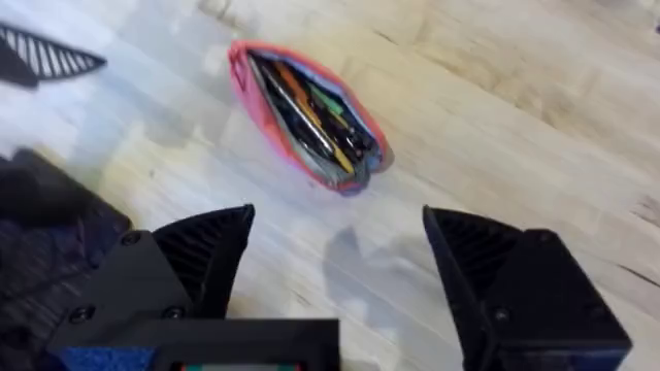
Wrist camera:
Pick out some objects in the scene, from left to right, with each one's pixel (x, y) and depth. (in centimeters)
pink pencil case: [246, 80]; 42.3 cm
orange pencil: [301, 97]; 44.1 cm
green pen: [332, 105]; 43.9 cm

